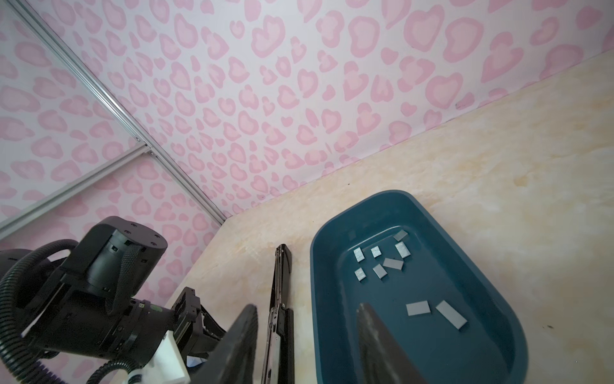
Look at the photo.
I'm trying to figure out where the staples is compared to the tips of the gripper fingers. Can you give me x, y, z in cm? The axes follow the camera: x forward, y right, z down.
[20.3, 12.4, 4.3]

